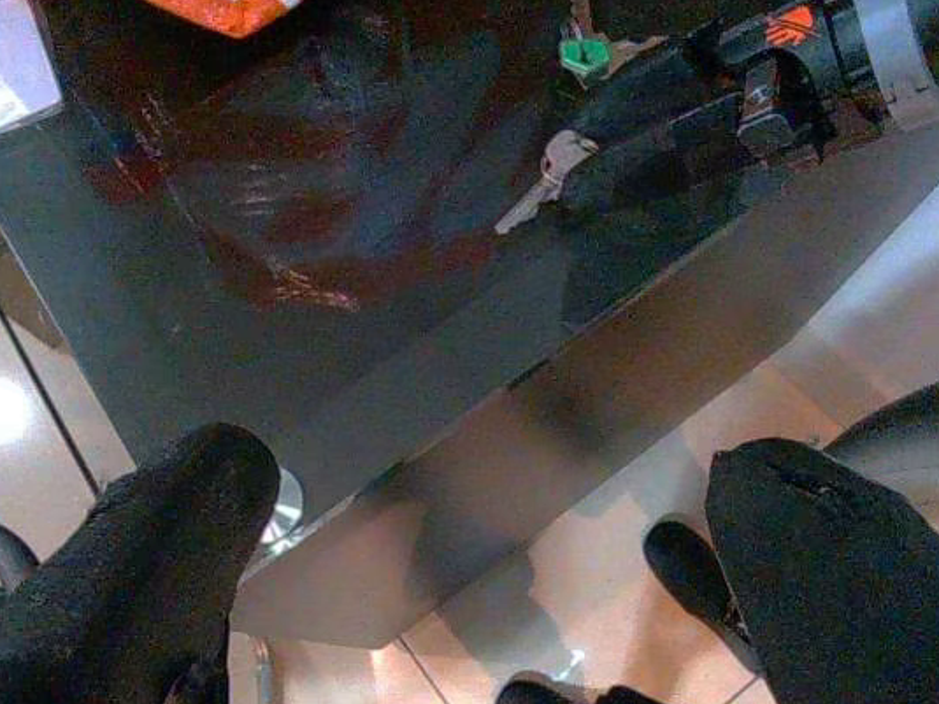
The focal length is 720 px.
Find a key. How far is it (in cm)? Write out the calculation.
Position in the image: (566, 148)
Opposite edges: (498, 233), (581, 136)
Apparent size = sqrt((581 - 498)**2 + (233 - 136)**2) = 128 px
Physical size ~ 4.9 cm
Depth = focal length * physical size / apparent size = 720 * 4.9 / 128 = 27.6 cm
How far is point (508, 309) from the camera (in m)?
0.287
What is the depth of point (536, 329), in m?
0.284
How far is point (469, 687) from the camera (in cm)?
77.1
